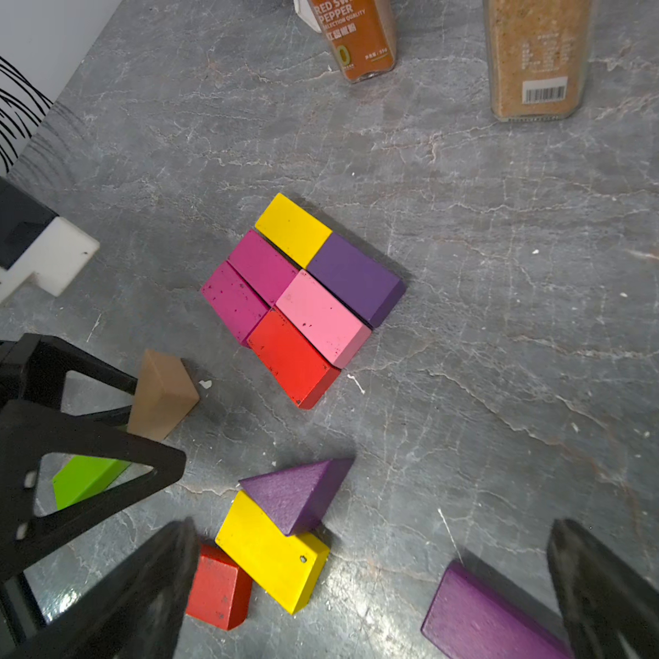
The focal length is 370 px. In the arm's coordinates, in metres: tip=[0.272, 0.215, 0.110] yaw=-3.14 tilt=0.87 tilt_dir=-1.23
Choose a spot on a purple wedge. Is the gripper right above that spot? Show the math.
Purple wedge: at (484, 615)
Going straight down, the gripper lands at: (448, 505)
Gap right in the picture ≈ 0.016 m
Gap up in the picture ≈ -0.038 m
Picture right, in the arm's axes = (cos(yaw), sin(yaw)) = (cos(-3.14), sin(-3.14)) = (-1.000, -0.002)
Picture up, in the arm's axes = (-sin(yaw), cos(yaw)) = (0.002, -1.000)
Move = gap right × picture right + gap up × picture up = 0.016 × (-1.000, -0.002) + (-0.038) × (0.002, -1.000) = (-0.016, 0.038) m
Goal = tip + move = (0.272, 0.215) + (-0.016, 0.038) = (0.256, 0.253) m
Distance to move = √((-0.016)² + 0.038²) = 0.041 m
Lined up (within 0.02 m)? 0.041 ≥ 0.02, so no
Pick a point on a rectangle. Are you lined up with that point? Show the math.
Rectangle: at (301, 296)
Going straight down, the gripper lands at: (448, 505)
Gap right in the picture ≈ -0.083 m
Gap up in the picture ≈ 0.111 m
Picture right, in the arm's axes = (cos(yaw), sin(yaw)) = (cos(-3.14), sin(-3.14)) = (-1.000, -0.002)
Picture up, in the arm's axes = (-sin(yaw), cos(yaw)) = (0.002, -1.000)
Move = gap right × picture right + gap up × picture up = -0.083 × (-1.000, -0.002) + 0.111 × (0.002, -1.000) = (0.083, -0.111) m
Goal = tip + move = (0.272, 0.215) + (0.083, -0.111) = (0.355, 0.104) m
Distance to move = √(0.083² + (-0.111)²) = 0.139 m
Lined up (within 0.02 m)? 0.139 ≥ 0.02, so no
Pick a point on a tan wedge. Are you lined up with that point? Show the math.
Tan wedge: at (165, 393)
Going straight down, the gripper lands at: (448, 505)
Gap right in the picture ≈ -0.173 m
Gap up in the picture ≈ 0.056 m
Picture right, in the arm's axes = (cos(yaw), sin(yaw)) = (cos(-3.14), sin(-3.14)) = (-1.000, -0.002)
Picture up, in the arm's axes = (-sin(yaw), cos(yaw)) = (0.002, -1.000)
Move = gap right × picture right + gap up × picture up = -0.173 × (-1.000, -0.002) + 0.056 × (0.002, -1.000) = (0.173, -0.056) m
Goal = tip + move = (0.272, 0.215) + (0.173, -0.056) = (0.445, 0.159) m
Distance to move = √(0.173² + (-0.056)²) = 0.182 m
Lined up (within 0.02 m)? 0.182 ≥ 0.02, so no
